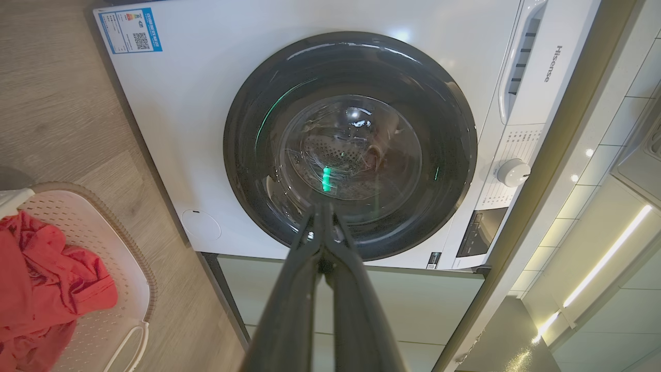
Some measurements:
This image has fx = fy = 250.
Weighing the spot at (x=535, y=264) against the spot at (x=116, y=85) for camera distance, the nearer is the spot at (x=116, y=85).
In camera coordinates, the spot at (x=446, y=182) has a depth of forty-seven centimetres.
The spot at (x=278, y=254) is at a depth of sixty-nine centimetres.
